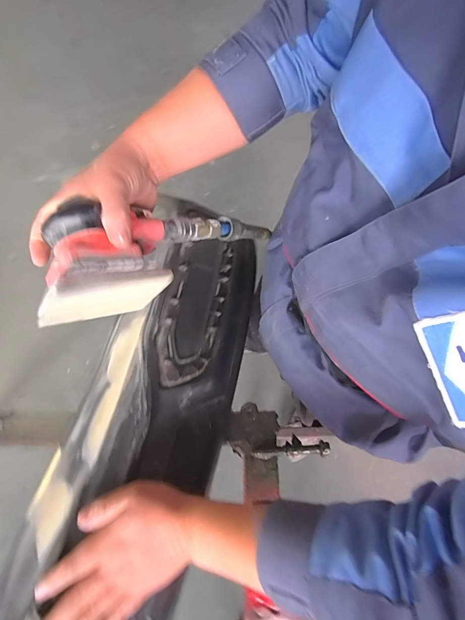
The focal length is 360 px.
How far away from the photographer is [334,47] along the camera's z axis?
1.000ft

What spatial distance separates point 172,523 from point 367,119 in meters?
0.373

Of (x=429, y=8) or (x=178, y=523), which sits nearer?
(x=429, y=8)

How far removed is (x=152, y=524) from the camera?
0.339 metres

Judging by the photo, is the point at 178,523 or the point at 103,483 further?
the point at 103,483

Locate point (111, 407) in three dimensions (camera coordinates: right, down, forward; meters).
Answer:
(-0.142, 0.114, 0.418)

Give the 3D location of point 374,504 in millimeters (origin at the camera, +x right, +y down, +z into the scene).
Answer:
(117, 160, 293)

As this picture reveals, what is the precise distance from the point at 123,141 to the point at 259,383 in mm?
972

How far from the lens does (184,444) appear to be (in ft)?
1.416

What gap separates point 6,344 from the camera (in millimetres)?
1455

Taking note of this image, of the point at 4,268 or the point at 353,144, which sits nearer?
the point at 353,144

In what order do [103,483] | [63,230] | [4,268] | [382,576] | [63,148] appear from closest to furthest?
[382,576], [63,230], [103,483], [4,268], [63,148]

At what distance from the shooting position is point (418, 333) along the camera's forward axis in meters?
0.207

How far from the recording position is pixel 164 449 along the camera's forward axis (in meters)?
0.421

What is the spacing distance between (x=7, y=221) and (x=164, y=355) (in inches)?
61.06

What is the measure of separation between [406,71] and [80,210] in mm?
258

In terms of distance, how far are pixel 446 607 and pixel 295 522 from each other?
116mm

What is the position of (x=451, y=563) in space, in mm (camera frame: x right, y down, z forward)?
(129, 150, 210)

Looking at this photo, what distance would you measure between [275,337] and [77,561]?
0.298 meters

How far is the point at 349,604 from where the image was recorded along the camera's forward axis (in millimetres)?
243

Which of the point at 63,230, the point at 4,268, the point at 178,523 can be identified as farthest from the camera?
the point at 4,268

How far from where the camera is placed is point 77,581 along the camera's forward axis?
331 millimetres

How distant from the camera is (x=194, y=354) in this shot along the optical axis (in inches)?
18.52
